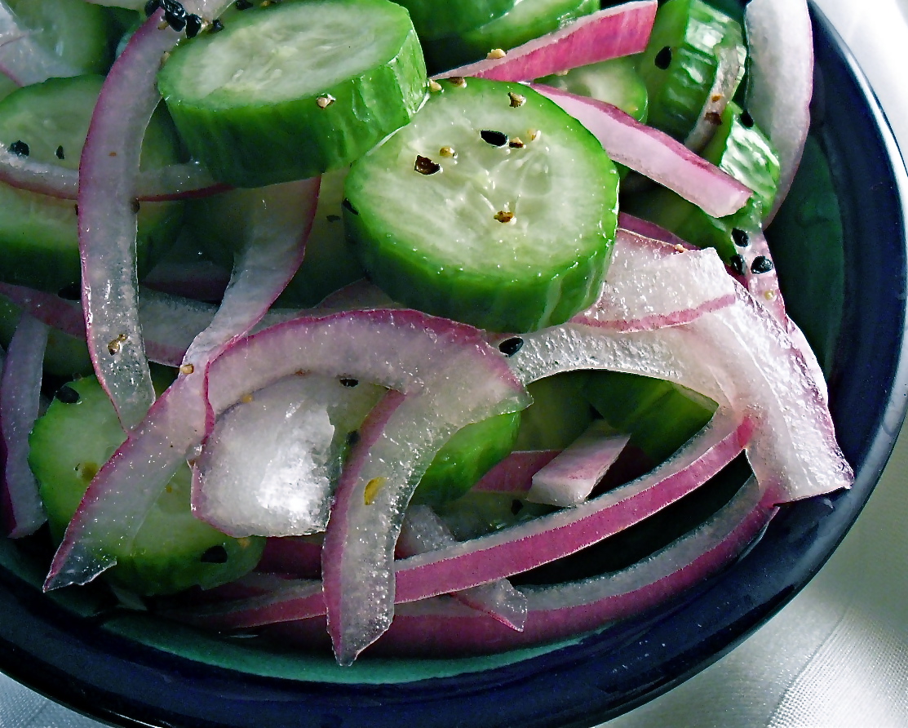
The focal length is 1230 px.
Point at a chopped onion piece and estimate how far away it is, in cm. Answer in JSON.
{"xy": [653, 153], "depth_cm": 17.9}
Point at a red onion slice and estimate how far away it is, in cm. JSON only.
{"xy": [118, 221], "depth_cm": 16.3}
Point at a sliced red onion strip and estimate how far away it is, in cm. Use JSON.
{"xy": [524, 538], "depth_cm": 16.8}
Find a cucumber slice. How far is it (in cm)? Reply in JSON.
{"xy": [486, 209], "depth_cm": 16.0}
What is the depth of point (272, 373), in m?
0.160
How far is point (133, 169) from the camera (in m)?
0.164
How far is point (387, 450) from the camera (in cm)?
16.0
